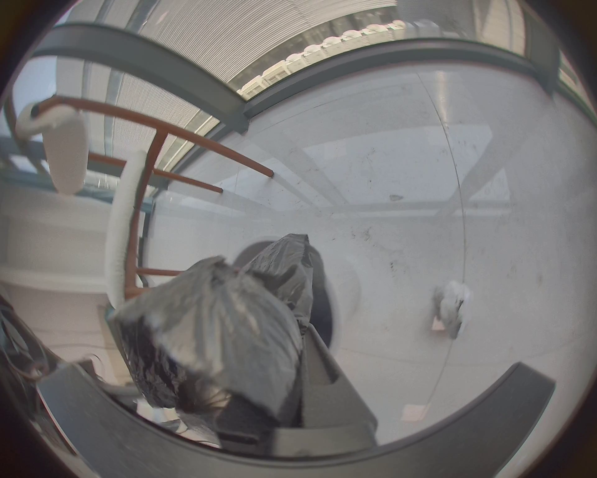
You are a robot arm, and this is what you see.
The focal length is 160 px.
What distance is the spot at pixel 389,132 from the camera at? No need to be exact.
0.36 m
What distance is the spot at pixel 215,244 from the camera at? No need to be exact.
0.74 m
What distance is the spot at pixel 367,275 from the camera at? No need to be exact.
0.37 m
